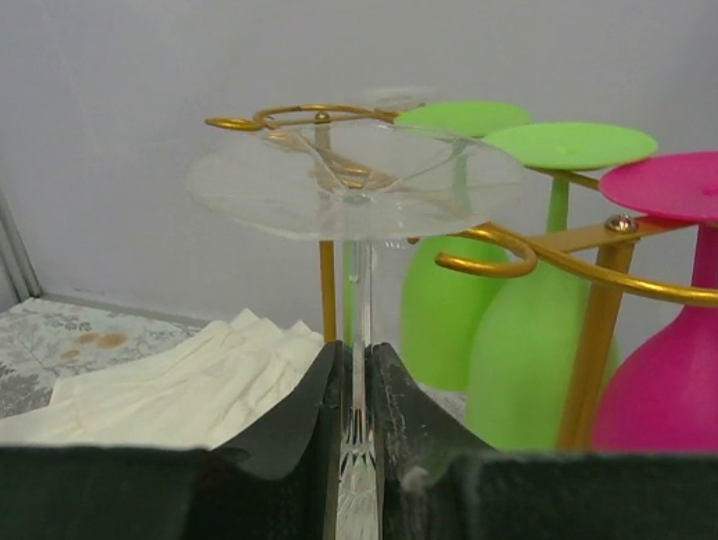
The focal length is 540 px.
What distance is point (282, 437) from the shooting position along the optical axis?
0.274ft

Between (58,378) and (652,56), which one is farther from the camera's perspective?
(58,378)

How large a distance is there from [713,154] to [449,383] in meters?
0.194

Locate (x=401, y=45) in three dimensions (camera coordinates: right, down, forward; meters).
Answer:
(0.042, -0.221, 0.539)

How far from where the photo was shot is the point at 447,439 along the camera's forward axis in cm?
8.2

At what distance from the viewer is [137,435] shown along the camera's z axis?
0.498 meters

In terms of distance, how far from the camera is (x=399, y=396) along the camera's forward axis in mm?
104

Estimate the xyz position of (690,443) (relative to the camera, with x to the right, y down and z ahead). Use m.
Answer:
(0.123, 0.064, 0.196)

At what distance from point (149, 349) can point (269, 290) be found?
0.178 m

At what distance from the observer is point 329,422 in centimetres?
9.9

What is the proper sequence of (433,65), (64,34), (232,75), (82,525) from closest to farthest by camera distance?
(82,525), (433,65), (232,75), (64,34)

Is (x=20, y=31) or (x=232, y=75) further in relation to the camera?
(x=20, y=31)

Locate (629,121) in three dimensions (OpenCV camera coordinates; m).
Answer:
(0.250, -0.136, 0.499)

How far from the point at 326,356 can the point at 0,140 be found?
0.861 metres

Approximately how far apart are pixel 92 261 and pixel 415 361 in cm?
66.3

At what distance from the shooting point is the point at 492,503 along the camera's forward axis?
0.034 metres

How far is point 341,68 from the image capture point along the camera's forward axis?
570 millimetres

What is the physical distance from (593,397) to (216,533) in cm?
21.9

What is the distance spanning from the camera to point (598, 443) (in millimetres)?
229

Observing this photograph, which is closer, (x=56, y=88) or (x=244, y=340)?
(x=244, y=340)

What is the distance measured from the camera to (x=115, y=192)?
0.758 metres

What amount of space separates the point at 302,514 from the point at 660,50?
20.76 inches

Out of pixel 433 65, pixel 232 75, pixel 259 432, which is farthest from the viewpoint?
pixel 232 75
